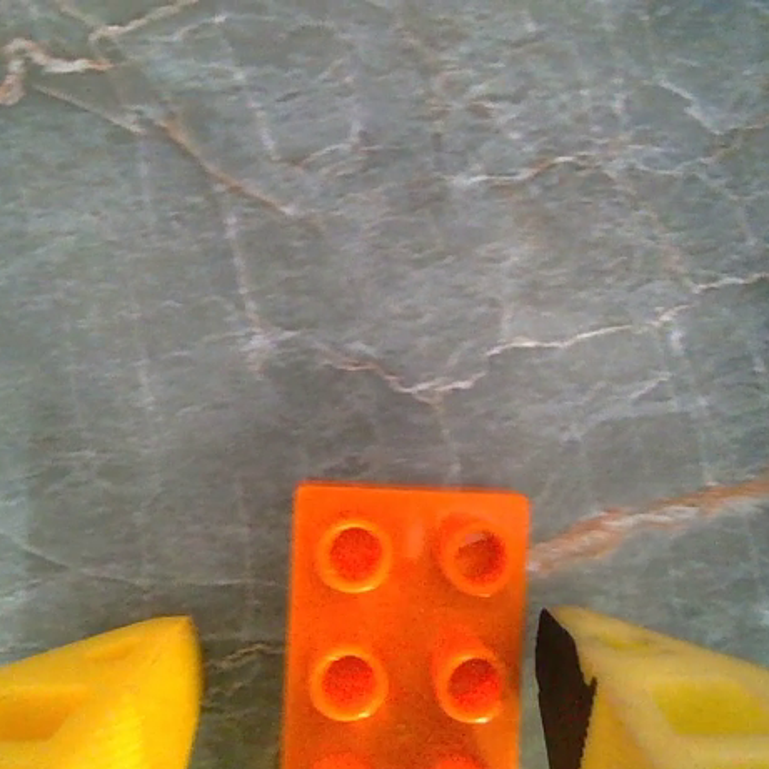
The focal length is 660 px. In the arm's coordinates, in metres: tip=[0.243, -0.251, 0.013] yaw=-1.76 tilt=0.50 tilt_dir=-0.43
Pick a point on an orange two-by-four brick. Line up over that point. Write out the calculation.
Orange two-by-four brick: at (407, 576)
Going straight down, the gripper lands at: (372, 644)
Offset right in the picture ≈ 0.004 m
Offset up in the picture ≈ 0.012 m
Picture right, in the arm's axes = (cos(yaw), sin(yaw)) = (cos(-1.76), sin(-1.76)) = (-0.188, -0.982)
Picture up, in the arm's axes = (-sin(yaw), cos(yaw)) = (0.982, -0.188)
Move = offset right × picture right + offset up × picture up = 0.004 × (-0.188, -0.982) + 0.012 × (0.982, -0.188) = (0.011, -0.006) m
Goal = tip + move = (0.243, -0.251) + (0.011, -0.006) = (0.254, -0.257) m
Distance to move = √(0.011² + (-0.006)²) = 0.013 m
Already lined up (within 0.02 m)? 0.013 < 0.02, so yes
